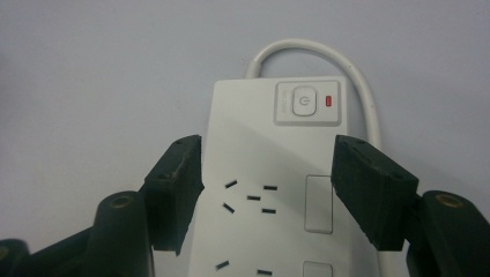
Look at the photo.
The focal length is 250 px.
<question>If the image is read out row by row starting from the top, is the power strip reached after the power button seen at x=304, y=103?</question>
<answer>Yes.</answer>
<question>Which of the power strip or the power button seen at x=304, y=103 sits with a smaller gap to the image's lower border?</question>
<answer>The power strip.</answer>
